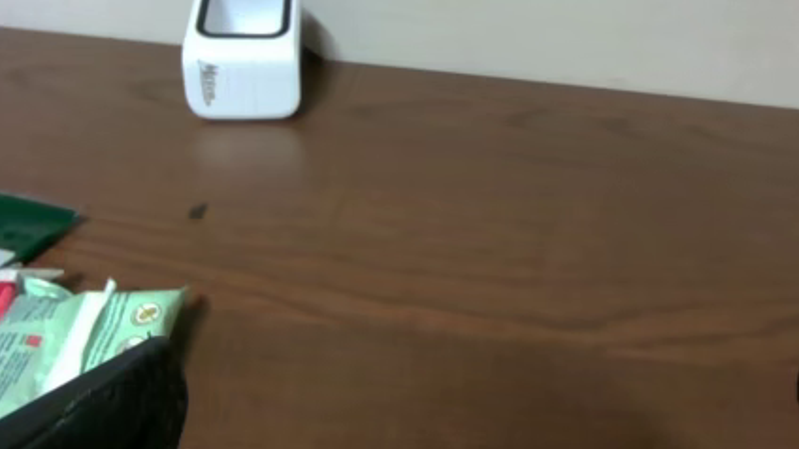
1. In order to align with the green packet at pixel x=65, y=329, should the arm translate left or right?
left
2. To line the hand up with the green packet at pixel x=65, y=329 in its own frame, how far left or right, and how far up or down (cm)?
18.5 left and 10.7 down
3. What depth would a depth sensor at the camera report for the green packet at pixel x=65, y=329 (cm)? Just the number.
26.9
